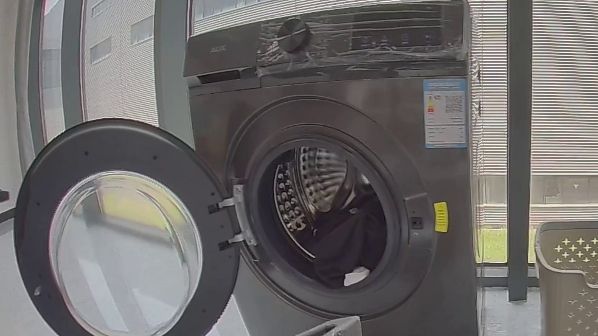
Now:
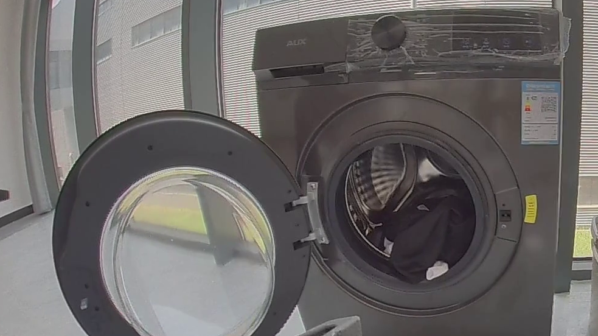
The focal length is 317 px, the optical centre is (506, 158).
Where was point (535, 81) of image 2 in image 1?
[437, 80]
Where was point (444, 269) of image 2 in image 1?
[363, 275]
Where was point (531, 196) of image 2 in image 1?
[441, 203]
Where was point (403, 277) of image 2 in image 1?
[322, 281]
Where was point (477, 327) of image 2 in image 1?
out of view
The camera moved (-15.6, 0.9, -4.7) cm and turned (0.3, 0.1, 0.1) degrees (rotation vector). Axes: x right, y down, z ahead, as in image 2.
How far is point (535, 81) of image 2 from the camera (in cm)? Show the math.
Match in image 1: (437, 80)
Lens distortion: small
Without the rotation = (437, 80) rotated by (-0.3, -0.1, -0.1) degrees = (436, 82)
Disparity in x = 436 − 535 = -99 px
Pixels from centre = 436 − 506 = -70 px
Depth = (focal length × move right − pixels from centre × move ahead) / disparity = (317 × (-15.6) − (-70) × (-4.7)) / (-99) = (-4945.2 − 329) / (-99) = -5274.2 / (-99) = 53.3 cm
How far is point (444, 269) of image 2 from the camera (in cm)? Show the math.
Match in image 1: (363, 275)
Lens distortion: too large to triangulate
Depth by eye ≈ 61.0 cm
